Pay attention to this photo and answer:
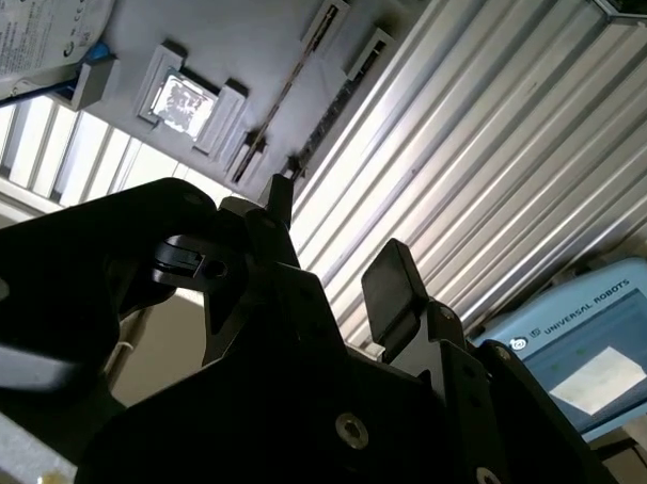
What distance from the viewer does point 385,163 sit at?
1.103 ft

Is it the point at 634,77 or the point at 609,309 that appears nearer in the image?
the point at 634,77

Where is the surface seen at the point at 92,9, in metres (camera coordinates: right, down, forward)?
(-0.135, -0.136, 0.242)

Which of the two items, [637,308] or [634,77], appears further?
[637,308]

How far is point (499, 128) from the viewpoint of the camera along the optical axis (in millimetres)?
323

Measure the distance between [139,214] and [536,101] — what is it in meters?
0.313

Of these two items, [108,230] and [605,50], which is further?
[605,50]

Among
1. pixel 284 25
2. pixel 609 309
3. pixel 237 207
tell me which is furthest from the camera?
pixel 609 309

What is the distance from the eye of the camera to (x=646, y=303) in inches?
14.55

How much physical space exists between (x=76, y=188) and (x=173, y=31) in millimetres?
154

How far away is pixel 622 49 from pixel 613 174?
97 mm

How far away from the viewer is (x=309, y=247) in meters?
0.376

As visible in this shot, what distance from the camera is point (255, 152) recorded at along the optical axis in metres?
0.301

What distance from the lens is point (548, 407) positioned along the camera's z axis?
98 mm

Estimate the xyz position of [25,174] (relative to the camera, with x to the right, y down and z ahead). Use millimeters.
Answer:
(-240, -55, 332)

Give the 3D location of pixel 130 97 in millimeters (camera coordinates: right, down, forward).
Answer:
(-138, -103, 298)

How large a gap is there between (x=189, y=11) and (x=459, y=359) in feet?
0.909

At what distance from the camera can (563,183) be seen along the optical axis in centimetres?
34.7

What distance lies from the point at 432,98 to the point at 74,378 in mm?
303

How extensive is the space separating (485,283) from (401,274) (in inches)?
11.49

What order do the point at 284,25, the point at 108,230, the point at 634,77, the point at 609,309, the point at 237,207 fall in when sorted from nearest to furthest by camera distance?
the point at 108,230 < the point at 237,207 < the point at 284,25 < the point at 634,77 < the point at 609,309

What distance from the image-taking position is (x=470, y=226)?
14.45 inches

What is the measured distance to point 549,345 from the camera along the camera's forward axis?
0.392m
